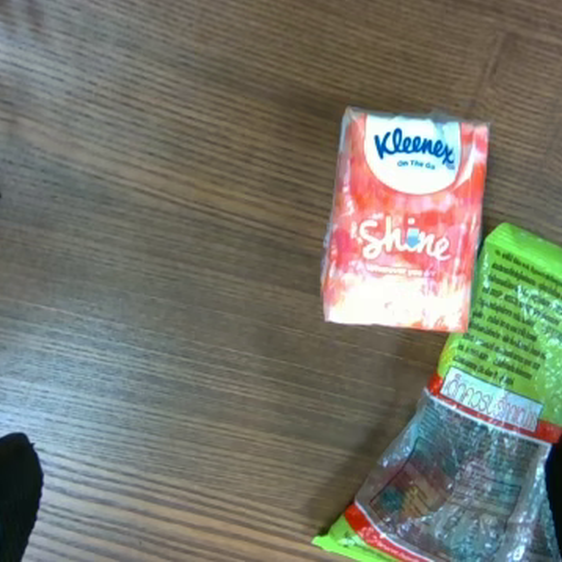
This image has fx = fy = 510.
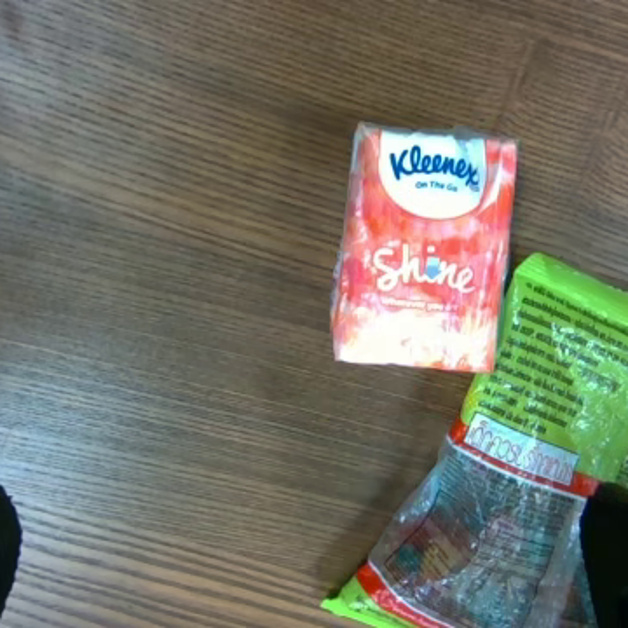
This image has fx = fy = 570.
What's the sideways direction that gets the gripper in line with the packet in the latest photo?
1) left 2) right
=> 2) right
